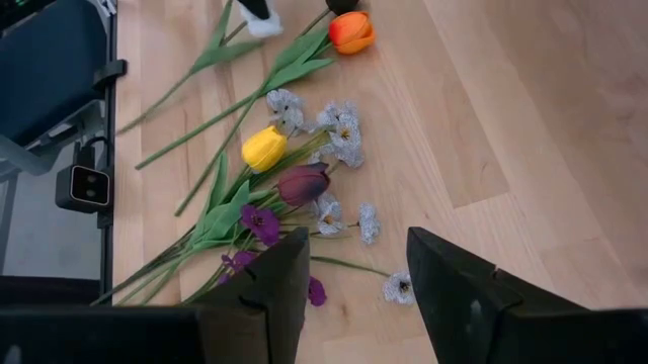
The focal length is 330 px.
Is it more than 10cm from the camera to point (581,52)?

Yep.

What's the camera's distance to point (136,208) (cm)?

38.7cm.

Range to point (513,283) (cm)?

6.6cm.

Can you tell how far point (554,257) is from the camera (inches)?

9.7in.

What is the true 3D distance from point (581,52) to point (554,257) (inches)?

7.1in.

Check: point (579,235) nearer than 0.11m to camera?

Nope.

